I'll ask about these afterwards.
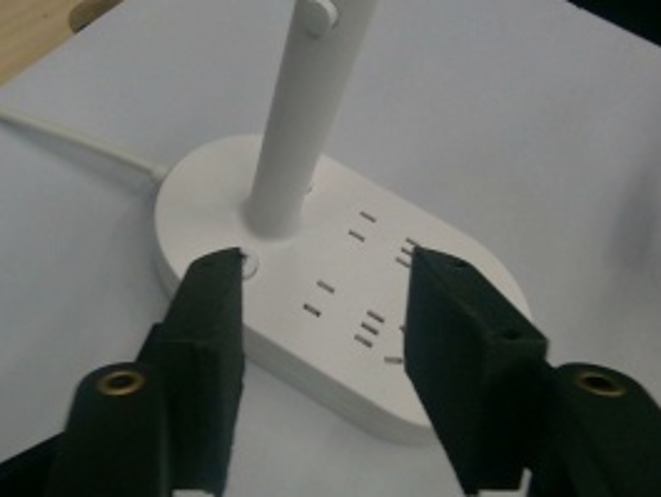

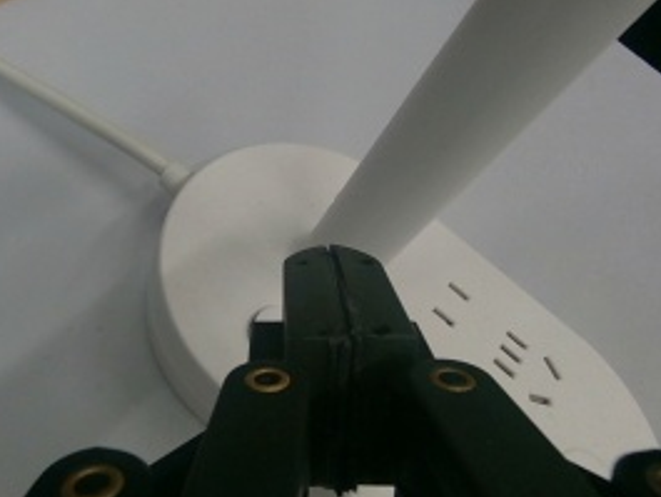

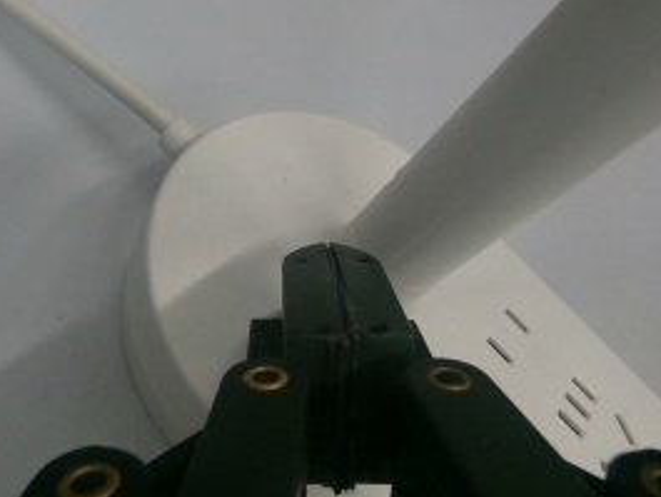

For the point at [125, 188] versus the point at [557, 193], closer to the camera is the point at [557, 193].
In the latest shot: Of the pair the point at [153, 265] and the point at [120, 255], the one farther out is the point at [120, 255].
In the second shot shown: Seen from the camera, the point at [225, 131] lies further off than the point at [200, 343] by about 7.9cm.
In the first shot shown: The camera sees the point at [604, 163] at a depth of 36.5cm.
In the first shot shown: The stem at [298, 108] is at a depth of 17.4cm.
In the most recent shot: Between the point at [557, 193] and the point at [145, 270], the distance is 7.4cm.
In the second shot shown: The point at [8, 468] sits 13.0cm from the camera.
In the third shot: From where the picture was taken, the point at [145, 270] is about 10.3cm away.
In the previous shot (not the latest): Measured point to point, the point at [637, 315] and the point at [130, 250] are 22.4cm apart.
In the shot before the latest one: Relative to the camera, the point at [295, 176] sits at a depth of 17.8cm.
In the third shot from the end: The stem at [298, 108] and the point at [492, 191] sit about 18.6cm from each other.
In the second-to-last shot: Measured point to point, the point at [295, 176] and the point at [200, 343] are 6.7cm apart.
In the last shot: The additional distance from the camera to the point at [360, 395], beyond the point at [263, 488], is 2.3cm.
